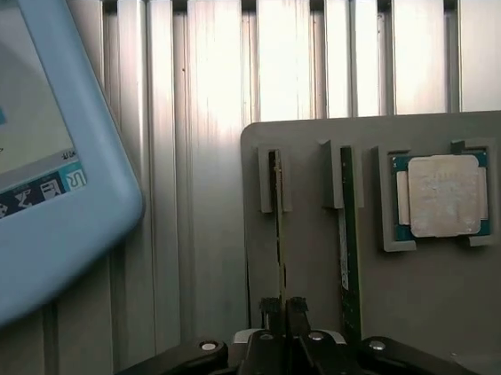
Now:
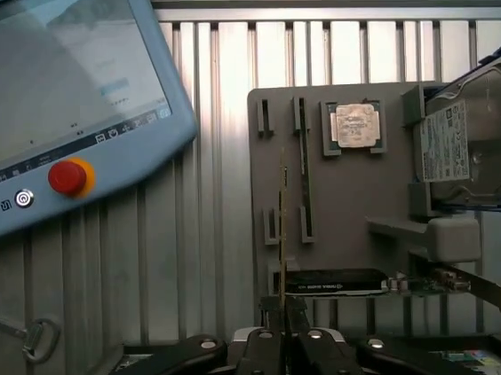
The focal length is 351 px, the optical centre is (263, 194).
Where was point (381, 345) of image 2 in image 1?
on the gripper
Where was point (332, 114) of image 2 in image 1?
[401, 174]
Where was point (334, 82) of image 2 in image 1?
[399, 107]
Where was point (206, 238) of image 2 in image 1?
out of view
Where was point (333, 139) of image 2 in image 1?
[402, 221]
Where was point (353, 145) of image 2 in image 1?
[438, 234]
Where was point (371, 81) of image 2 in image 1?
[465, 103]
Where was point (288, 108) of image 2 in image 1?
[315, 158]
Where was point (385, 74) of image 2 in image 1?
[489, 94]
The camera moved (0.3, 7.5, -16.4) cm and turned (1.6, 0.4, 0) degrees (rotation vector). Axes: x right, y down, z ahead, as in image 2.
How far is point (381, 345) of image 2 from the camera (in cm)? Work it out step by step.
Match in image 1: it moves with the camera, so can't triangulate
Depth by eye: about 9.9 cm
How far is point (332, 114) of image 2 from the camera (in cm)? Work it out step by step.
Match in image 1: (401, 174)
Lens distortion: small
With the camera's turn undone = (401, 174) rotated by (-1.6, -0.4, 0) degrees = (398, 184)
Parallax in y = 184 - 114 = 70 px
Pixels from centre = 184 - 194 = -10 px
Depth = (focal length * move down - pixels from centre * move ahead) / parallax = (351 * 7.5 - (-10) * (-16.4)) / 70 = (2632.5 - 164) / 70 = 2468.5 / 70 = 35.3 cm
